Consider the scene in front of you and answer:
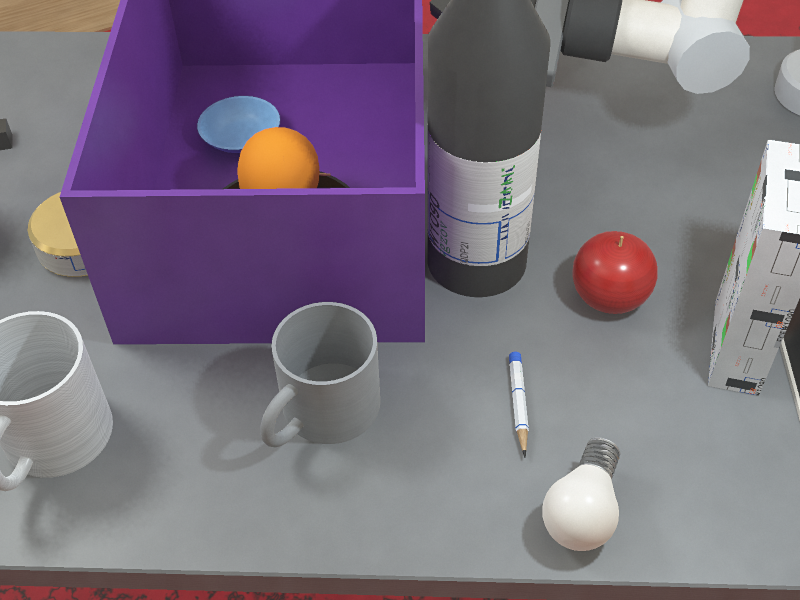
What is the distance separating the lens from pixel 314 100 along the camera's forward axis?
107.6 cm

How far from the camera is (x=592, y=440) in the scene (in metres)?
0.767

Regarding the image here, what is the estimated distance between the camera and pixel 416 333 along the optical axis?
864mm

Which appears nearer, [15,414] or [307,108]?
[15,414]

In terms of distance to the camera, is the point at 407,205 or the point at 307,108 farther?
the point at 307,108

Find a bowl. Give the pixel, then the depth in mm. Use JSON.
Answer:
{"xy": [236, 122], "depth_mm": 1049}

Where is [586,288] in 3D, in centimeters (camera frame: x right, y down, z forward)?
(15.2, -0.9, 85.9)

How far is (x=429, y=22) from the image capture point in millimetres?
2268

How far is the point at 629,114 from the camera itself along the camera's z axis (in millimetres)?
1057

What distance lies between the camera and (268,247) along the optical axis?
0.786m

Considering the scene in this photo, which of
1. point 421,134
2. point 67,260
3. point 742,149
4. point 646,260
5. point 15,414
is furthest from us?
point 742,149

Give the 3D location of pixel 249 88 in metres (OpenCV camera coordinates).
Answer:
(-0.156, -0.219, 1.090)

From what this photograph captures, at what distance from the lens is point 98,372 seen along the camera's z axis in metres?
0.858

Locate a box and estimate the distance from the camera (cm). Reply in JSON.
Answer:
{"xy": [760, 276], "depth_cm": 73.5}

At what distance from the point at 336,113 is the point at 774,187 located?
479mm

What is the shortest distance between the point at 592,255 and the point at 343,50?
1.305 ft

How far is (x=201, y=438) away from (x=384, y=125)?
1.282ft

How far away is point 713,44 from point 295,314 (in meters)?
0.403

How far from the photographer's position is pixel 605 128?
1044 millimetres
